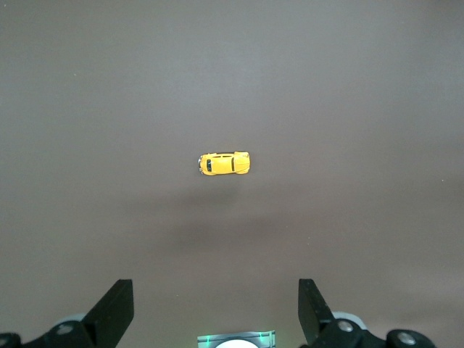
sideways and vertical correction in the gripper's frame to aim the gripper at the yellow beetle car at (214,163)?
3.1 centimeters left, 5.3 centimeters up
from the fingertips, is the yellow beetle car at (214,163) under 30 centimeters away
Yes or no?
no
